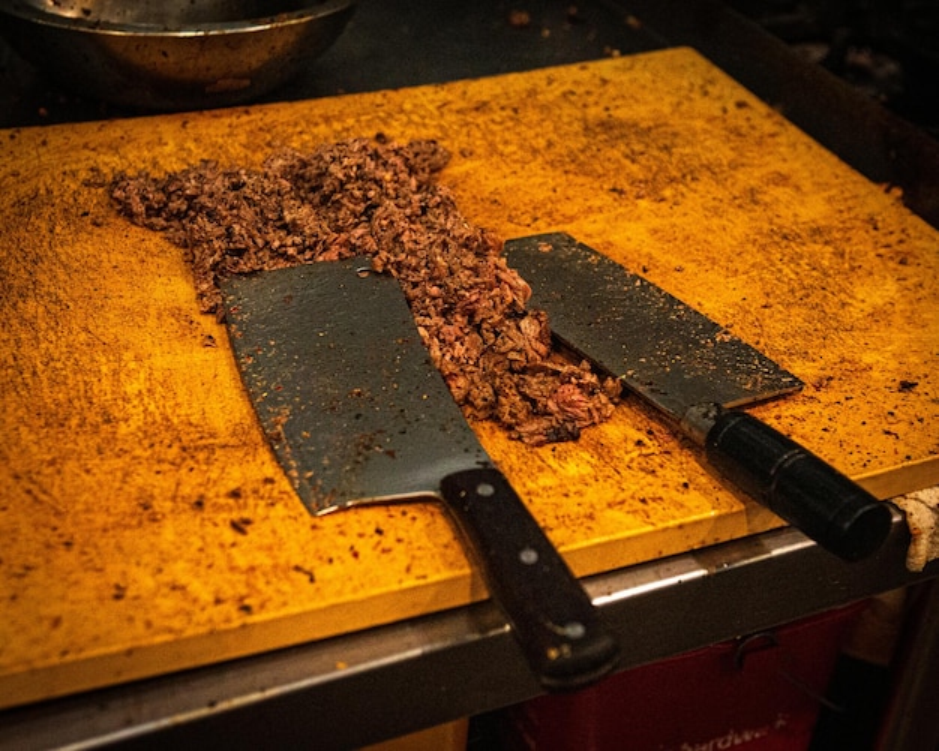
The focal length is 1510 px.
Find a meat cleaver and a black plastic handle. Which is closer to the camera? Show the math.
Meat cleaver: pixel (399, 444), depth ≈ 78.4 cm
Black plastic handle: pixel (530, 582), depth ≈ 70.1 cm
Compare the depths: 70.1 < 78.4
Closer to the camera: black plastic handle
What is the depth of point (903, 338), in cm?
91.1
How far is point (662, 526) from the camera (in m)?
0.776
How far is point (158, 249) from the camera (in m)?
0.942
